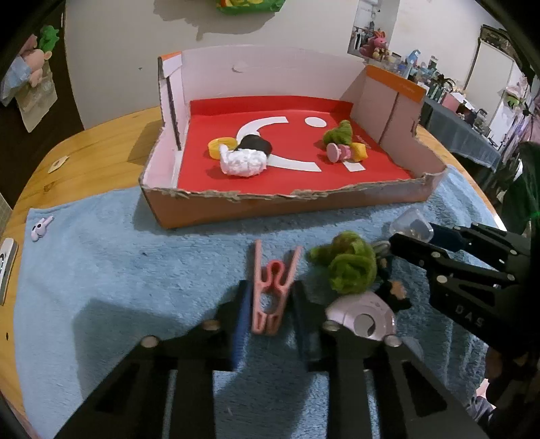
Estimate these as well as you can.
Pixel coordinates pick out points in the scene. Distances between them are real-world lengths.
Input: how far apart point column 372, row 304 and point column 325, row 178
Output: 0.123 m
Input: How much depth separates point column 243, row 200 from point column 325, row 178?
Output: 0.071 m
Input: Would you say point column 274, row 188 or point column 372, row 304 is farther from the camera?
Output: Point column 274, row 188
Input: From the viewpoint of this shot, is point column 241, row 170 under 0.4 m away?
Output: Yes
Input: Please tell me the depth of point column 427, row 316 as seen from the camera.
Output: 0.118 m
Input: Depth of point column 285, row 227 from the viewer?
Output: 0.154 m
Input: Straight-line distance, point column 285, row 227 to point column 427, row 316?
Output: 0.136 m
